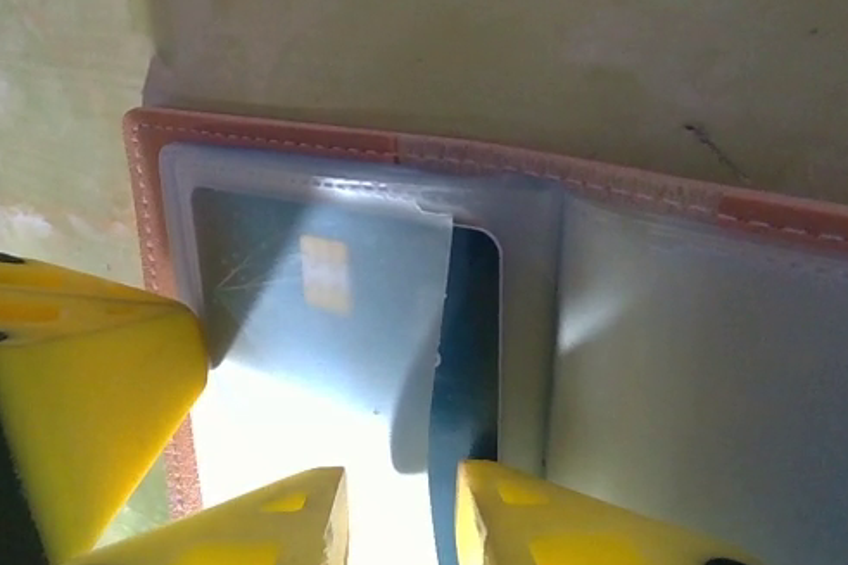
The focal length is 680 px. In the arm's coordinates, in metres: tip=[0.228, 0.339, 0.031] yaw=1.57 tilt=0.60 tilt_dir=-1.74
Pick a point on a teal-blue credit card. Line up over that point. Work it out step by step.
Teal-blue credit card: pixel (303, 285)
Spot straight below the gripper: (435, 463)
Offset right in the image ≈ -0.022 m
Offset up in the image ≈ 0.024 m
Image right, in the arm's axes = (cos(yaw), sin(yaw)) = (cos(1.57), sin(1.57)) = (0.001, 1.000)
Image up, in the arm's axes = (-sin(yaw), cos(yaw)) = (-1.000, 0.001)
Move = offset right * image right + offset up * image up = -0.022 * (0.001, 1.000) + 0.024 * (-1.000, 0.001) = (-0.024, -0.022) m
Goal = tip + move = (0.228, 0.339) + (-0.024, -0.022) = (0.204, 0.317) m
Length of the move = sqrt((-0.024)^2 + (-0.022)^2) = 0.033 m
Lined up already (within 0.02 m)? 0.033 >= 0.02, so no
